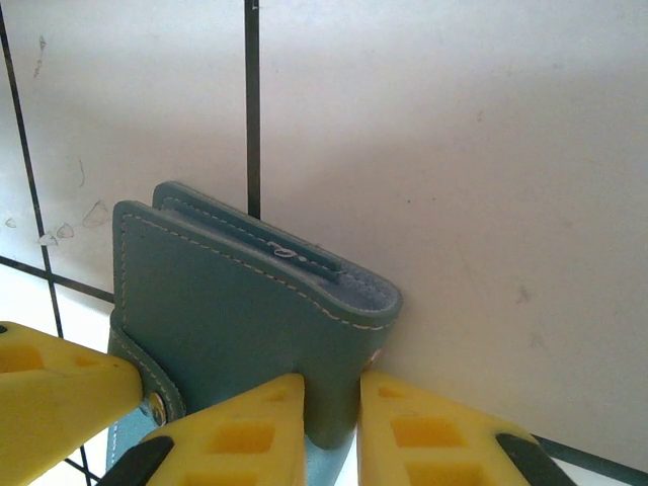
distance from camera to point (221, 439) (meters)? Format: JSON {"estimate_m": 0.070}
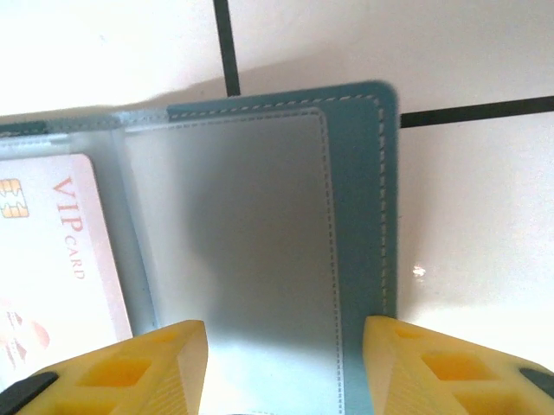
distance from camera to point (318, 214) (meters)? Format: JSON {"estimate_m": 0.086}
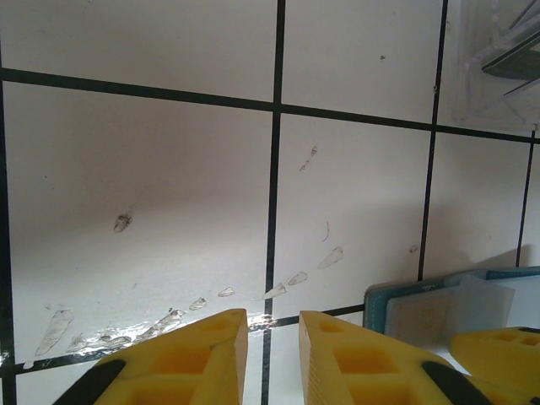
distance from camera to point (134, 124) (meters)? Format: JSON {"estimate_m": 0.123}
